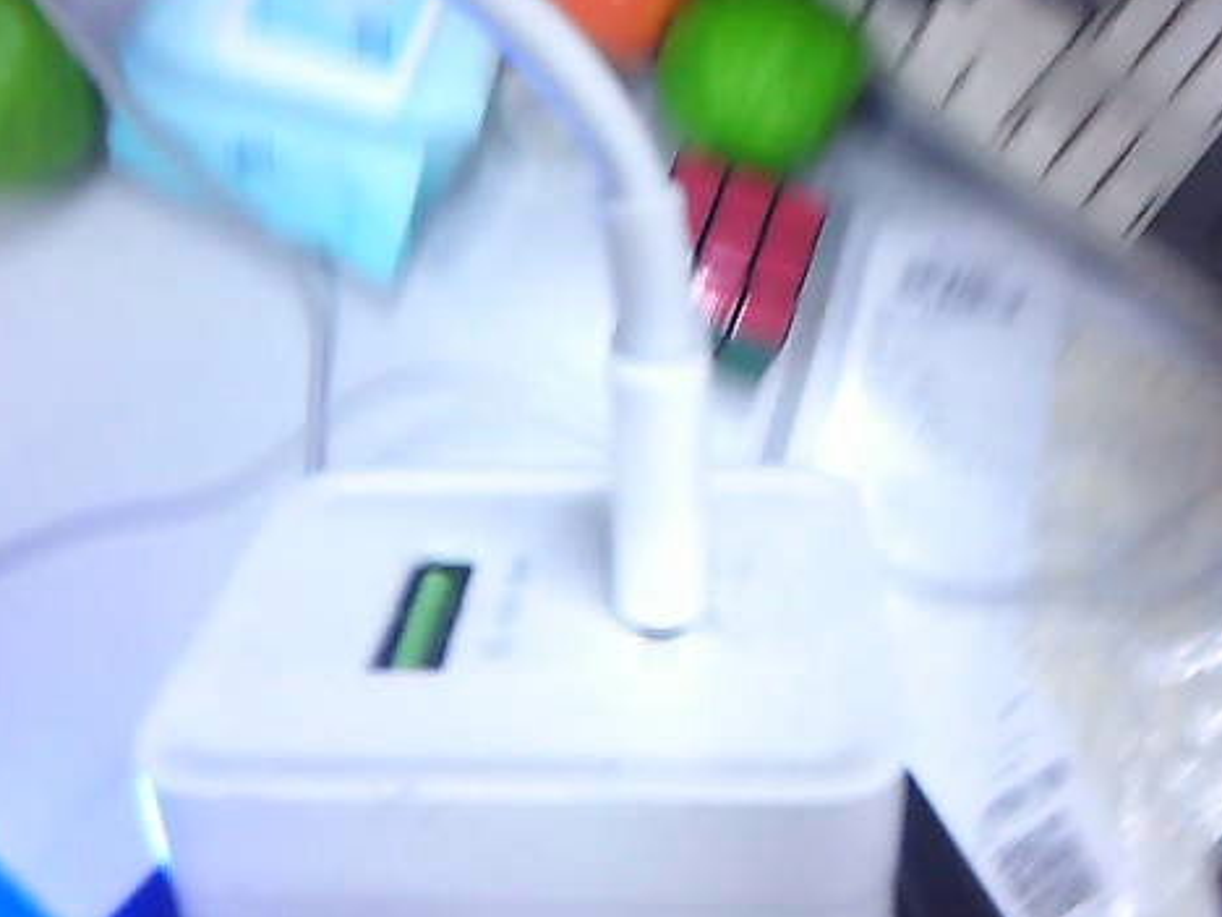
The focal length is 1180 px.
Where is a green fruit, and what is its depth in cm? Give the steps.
Location: (763, 69)
Endpoints: (680, 17), (834, 125)
Apparent size = √((834 - 680)² + (125 - 17)²) = 188 px
Physical size ≈ 6.9 cm
Distance = focal length × physical size / apparent size = 1180 × 6.9 / 188 = 43.3 cm
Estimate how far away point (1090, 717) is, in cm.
42.0
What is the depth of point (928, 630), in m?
0.425
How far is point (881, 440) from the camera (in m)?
0.447
